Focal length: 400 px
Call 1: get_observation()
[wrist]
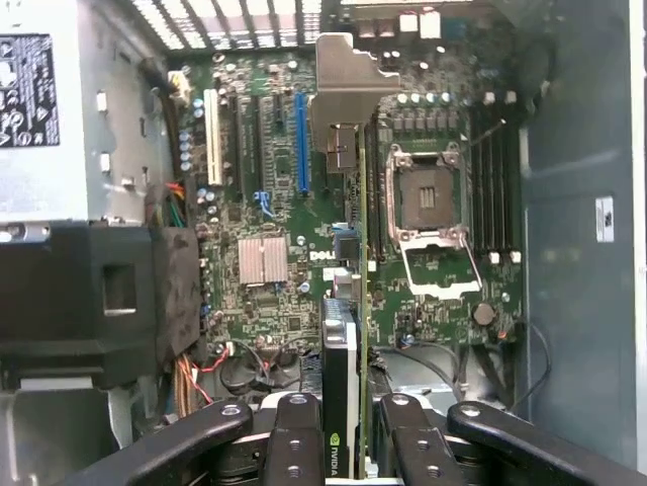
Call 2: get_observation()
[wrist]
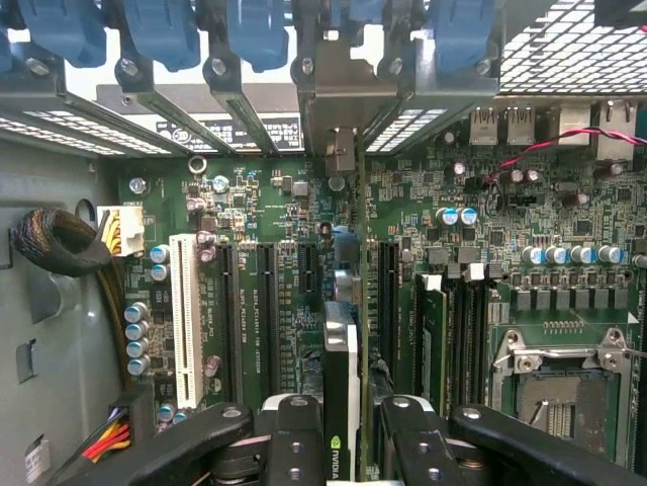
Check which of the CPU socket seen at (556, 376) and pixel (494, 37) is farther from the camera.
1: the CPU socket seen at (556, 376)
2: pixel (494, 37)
1: the CPU socket seen at (556, 376)
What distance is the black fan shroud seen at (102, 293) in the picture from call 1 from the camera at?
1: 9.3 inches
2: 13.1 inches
1: 9.3 inches
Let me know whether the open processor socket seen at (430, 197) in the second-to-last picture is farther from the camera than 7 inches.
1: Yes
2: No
1: Yes
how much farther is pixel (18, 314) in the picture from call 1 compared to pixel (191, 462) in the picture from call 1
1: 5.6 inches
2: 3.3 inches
1: 5.6 inches
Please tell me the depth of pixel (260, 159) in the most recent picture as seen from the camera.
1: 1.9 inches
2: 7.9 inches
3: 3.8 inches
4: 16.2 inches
2: 7.9 inches
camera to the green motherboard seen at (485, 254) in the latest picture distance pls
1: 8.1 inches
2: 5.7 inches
1: 8.1 inches
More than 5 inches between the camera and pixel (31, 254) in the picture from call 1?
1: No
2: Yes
2: Yes
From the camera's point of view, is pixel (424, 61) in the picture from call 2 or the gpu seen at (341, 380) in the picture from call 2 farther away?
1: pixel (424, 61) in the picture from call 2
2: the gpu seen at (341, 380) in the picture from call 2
2: the gpu seen at (341, 380) in the picture from call 2
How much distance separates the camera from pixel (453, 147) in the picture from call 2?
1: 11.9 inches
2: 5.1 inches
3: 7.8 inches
3: 7.8 inches
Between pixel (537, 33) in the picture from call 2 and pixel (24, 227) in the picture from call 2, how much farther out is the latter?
1.3 inches
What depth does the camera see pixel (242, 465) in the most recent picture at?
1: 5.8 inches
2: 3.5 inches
2: 3.5 inches
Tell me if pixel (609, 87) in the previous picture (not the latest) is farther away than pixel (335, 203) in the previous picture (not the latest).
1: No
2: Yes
1: No
